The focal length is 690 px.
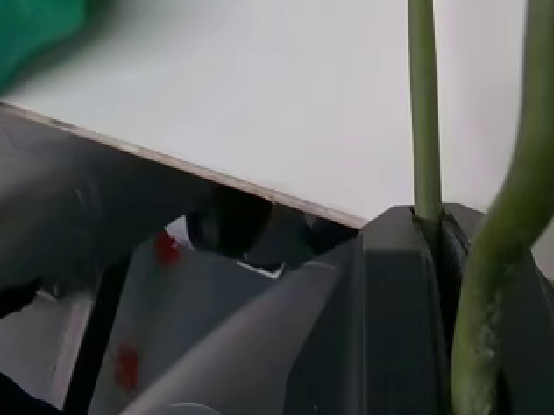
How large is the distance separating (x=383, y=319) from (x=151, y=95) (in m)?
0.118

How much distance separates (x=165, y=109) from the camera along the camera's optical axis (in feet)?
0.564

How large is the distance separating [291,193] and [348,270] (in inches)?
3.04

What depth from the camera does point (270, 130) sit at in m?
0.157

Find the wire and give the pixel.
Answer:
(419, 4)

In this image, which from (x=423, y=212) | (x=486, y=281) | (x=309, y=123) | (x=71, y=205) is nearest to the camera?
(x=486, y=281)

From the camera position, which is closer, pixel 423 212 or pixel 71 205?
pixel 423 212

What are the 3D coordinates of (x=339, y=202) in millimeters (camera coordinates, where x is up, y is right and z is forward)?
(1, 13, 148)

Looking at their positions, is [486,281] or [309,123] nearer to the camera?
[486,281]

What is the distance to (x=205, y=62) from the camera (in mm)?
163

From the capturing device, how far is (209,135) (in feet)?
0.542

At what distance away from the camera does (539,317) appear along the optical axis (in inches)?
2.59

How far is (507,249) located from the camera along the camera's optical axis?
59 millimetres

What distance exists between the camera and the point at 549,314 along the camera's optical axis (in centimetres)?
6.6

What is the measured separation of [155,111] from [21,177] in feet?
1.004

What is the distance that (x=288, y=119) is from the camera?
0.507 feet

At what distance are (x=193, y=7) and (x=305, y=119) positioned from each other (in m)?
0.039

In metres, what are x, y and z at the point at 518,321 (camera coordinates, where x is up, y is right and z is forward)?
(-0.011, 0.023, 0.065)
